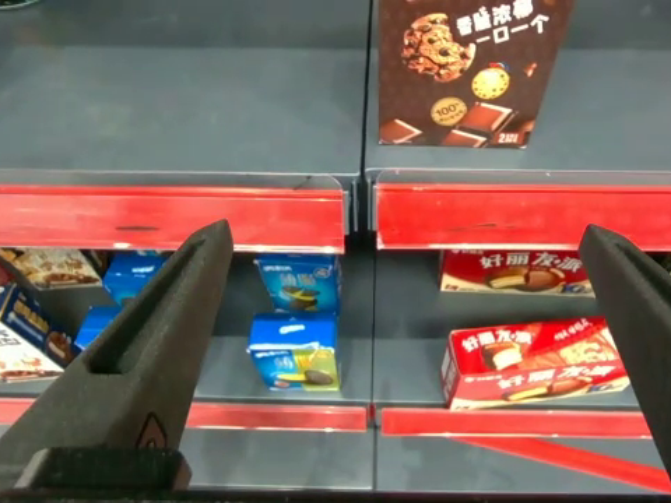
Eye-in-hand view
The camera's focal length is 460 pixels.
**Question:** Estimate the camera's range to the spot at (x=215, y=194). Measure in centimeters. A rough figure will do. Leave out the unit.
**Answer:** 28

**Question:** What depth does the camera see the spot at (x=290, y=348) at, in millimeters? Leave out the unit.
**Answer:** 502

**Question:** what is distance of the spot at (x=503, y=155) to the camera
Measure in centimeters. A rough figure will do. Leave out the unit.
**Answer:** 27

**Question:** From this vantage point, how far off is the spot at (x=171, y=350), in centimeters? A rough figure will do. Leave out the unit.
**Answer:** 9

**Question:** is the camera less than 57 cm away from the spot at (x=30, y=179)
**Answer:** Yes.

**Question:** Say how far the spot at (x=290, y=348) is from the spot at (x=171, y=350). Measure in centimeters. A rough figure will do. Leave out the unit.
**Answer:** 42

